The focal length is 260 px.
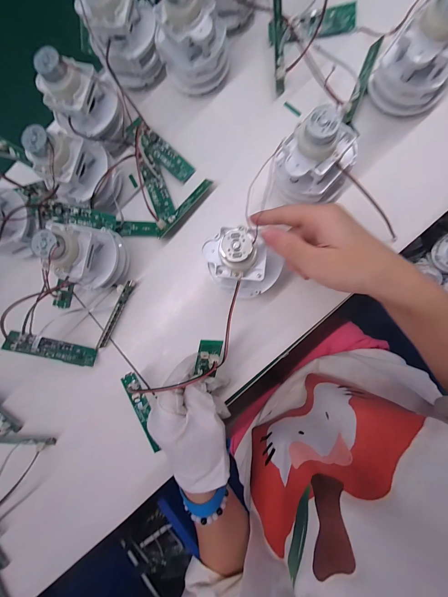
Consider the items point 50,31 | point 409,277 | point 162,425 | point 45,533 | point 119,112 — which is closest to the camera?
point 409,277

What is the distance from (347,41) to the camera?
0.905 ft

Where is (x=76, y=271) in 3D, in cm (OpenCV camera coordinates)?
(-14.1, -2.5, 25.0)

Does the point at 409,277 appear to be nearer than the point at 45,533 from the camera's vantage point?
Yes

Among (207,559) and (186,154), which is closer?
(207,559)

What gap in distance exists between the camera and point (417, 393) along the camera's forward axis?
309 mm

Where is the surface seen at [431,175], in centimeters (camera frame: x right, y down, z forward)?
(20.7, -12.2, 26.0)

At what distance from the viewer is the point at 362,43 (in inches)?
10.76

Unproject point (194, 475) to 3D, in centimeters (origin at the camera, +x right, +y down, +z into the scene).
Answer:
(-2.7, 15.9, 23.5)

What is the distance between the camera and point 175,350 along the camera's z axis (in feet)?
1.06

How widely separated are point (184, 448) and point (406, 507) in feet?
0.53

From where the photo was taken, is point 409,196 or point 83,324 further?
point 83,324

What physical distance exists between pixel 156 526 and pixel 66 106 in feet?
3.20

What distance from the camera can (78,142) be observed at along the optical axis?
250 mm

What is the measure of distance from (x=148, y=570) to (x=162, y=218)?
96.6 cm

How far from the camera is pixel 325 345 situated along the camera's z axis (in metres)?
0.43

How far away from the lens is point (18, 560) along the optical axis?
0.31 m

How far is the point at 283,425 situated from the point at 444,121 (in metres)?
0.38

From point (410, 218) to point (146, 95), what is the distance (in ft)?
1.05

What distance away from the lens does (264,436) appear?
0.36 meters

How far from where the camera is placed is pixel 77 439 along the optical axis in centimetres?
32.4

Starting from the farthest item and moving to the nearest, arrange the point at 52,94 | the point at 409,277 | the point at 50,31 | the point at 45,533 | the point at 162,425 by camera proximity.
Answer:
1. the point at 50,31
2. the point at 45,533
3. the point at 52,94
4. the point at 162,425
5. the point at 409,277

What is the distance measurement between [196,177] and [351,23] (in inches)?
8.96
